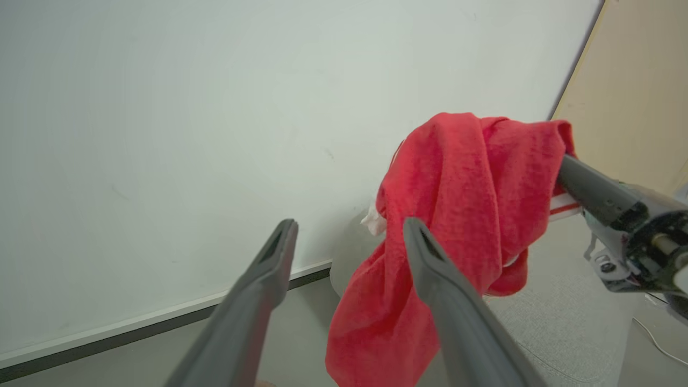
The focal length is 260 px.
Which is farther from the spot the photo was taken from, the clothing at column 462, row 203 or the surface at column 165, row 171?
the surface at column 165, row 171

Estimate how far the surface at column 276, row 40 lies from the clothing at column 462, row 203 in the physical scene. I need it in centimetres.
about 45.3 centimetres

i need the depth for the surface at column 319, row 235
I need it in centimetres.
about 76.8 centimetres

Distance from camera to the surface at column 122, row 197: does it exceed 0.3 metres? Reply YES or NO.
YES

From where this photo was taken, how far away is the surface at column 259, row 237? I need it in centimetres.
about 64.0 centimetres

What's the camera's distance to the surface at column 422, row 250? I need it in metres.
about 0.083 metres

